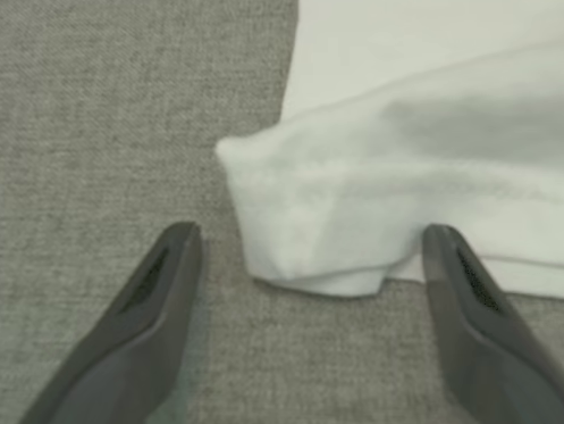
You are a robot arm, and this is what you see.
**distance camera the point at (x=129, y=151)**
About 11.9 centimetres

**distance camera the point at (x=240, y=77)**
About 12.7 centimetres

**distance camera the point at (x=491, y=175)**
About 10.3 centimetres

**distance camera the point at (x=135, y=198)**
About 11.3 centimetres

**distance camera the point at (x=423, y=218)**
About 10.2 centimetres

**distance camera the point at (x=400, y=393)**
About 9.0 centimetres

